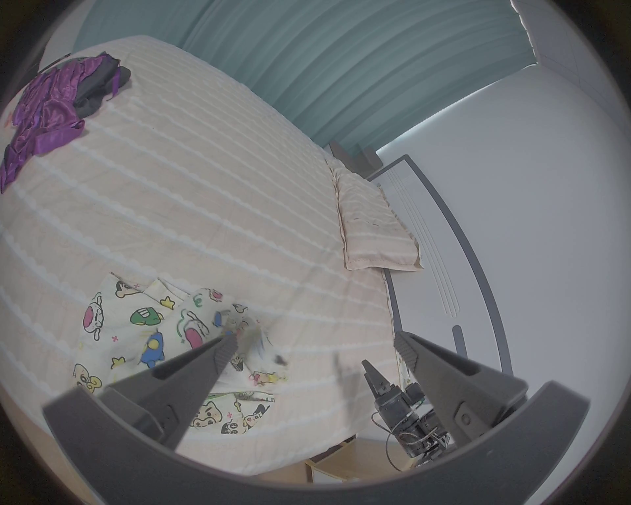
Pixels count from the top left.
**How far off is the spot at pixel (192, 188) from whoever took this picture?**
Roughly 30.0 cm from the viewpoint.

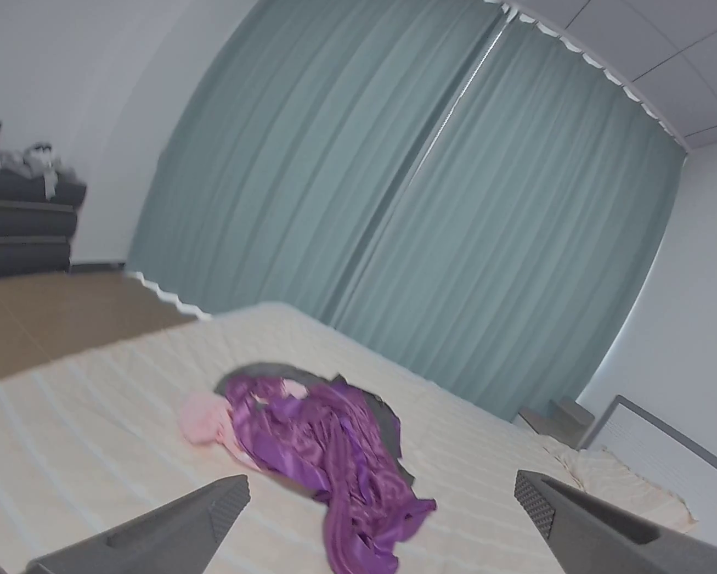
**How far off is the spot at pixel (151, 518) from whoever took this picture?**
Roughly 4.7 cm from the viewpoint.

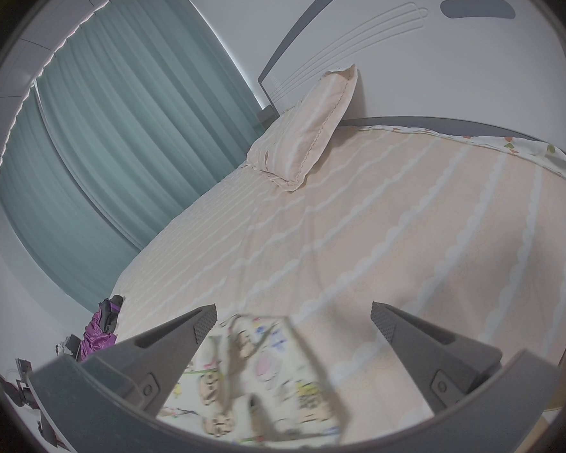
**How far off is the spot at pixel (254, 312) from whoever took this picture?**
Roughly 21.6 cm from the viewpoint.

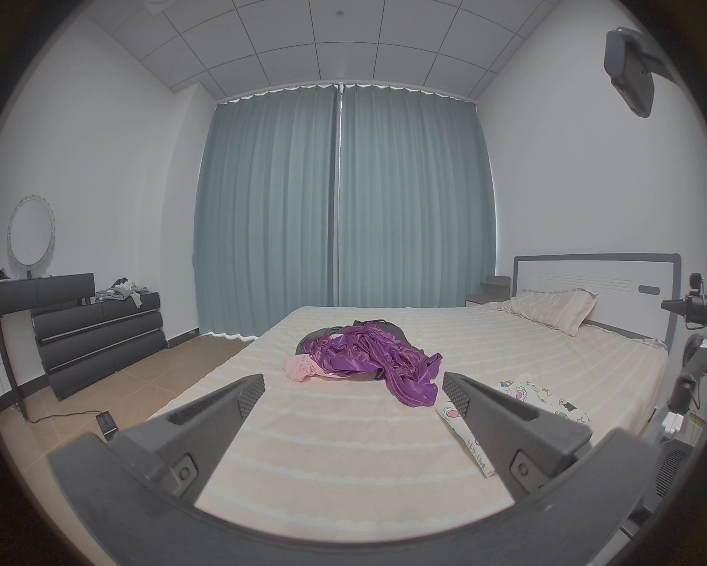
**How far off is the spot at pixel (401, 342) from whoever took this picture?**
Roughly 62.2 cm from the viewpoint.

